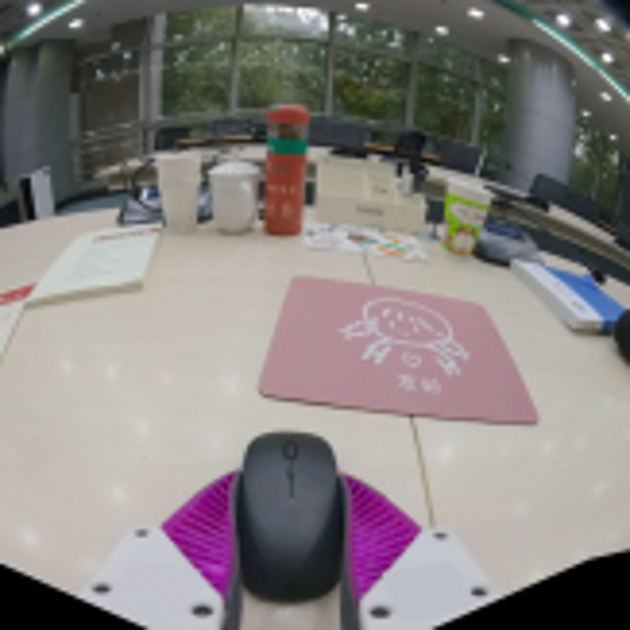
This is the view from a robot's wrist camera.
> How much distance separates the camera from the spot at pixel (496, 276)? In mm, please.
532 mm
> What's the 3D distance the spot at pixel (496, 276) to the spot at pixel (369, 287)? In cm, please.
27.8 cm
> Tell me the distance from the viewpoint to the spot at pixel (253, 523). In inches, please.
4.9 in
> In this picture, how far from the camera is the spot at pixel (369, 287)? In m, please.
0.422 m
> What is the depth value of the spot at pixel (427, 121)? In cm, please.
447.6 cm
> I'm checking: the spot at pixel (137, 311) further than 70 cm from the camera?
No
